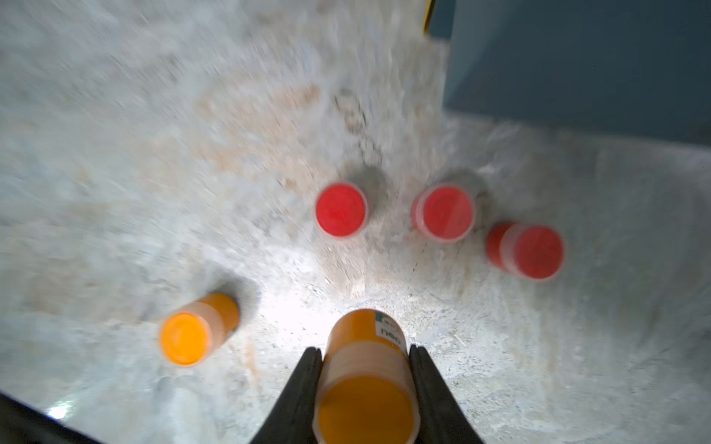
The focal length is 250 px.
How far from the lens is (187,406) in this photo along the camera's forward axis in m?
0.18

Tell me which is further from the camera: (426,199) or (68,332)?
(68,332)

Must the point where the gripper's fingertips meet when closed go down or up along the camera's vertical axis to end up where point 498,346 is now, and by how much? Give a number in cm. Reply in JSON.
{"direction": "down", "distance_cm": 3.4}

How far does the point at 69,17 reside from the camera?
18.5 centimetres

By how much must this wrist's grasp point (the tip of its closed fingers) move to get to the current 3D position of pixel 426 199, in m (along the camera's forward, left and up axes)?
(0.052, -0.038, 0.061)

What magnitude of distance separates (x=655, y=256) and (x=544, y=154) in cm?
10.4

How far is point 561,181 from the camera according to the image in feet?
0.58

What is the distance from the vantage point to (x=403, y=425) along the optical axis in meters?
0.07

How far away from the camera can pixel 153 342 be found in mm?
183

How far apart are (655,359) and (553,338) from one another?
0.07 meters

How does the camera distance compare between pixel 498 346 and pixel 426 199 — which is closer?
pixel 426 199

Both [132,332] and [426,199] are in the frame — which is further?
[132,332]

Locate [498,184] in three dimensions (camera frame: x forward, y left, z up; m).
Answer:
(0.179, -0.099, 0.024)

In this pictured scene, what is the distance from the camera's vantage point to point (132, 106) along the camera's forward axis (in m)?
0.18

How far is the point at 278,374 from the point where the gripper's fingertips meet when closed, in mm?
119

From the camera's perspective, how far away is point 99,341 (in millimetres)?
184

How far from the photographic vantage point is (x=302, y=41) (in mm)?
182

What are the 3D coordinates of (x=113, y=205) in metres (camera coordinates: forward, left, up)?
(0.184, 0.183, 0.009)

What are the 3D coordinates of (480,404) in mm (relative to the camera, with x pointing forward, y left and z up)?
(178, -85, -124)

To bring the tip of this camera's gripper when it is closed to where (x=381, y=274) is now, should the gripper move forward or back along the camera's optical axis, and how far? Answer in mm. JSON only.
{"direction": "forward", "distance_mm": 85}

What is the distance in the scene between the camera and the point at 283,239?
18.2 cm

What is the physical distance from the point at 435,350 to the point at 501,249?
0.267 feet

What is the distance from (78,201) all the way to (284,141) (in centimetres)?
15.9

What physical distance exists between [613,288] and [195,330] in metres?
0.28

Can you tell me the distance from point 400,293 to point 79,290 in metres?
0.24
